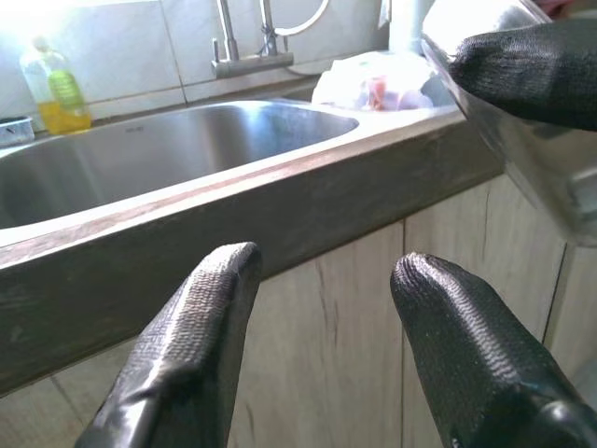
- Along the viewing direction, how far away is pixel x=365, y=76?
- ~51.8 cm
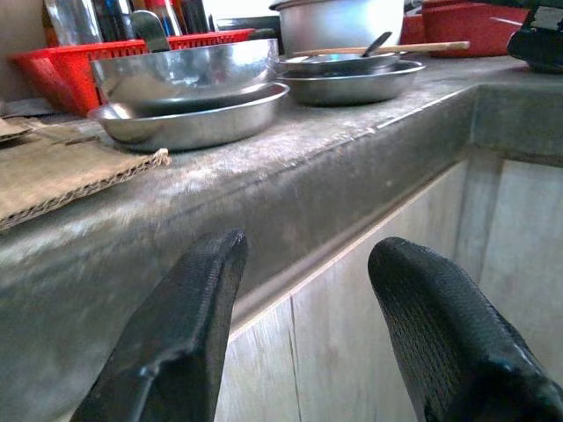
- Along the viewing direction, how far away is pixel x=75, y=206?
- ~17.8 cm
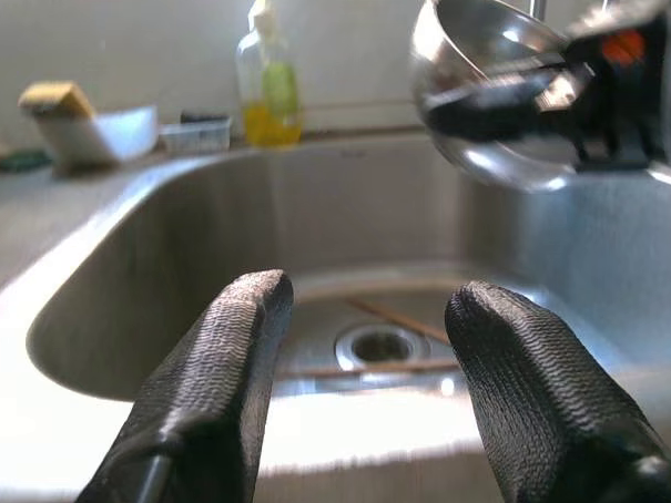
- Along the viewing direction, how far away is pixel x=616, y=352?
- ~40.4 cm
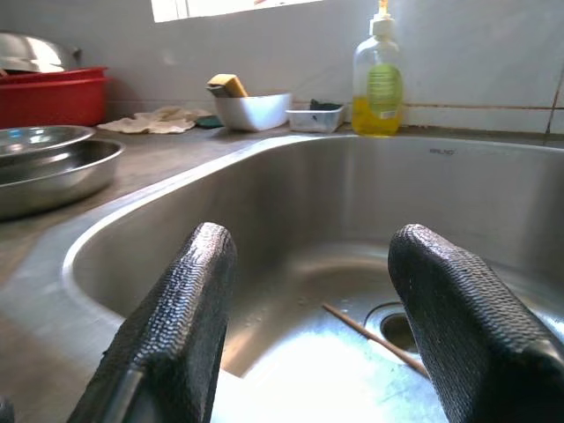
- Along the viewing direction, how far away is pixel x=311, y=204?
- ~50.7 cm
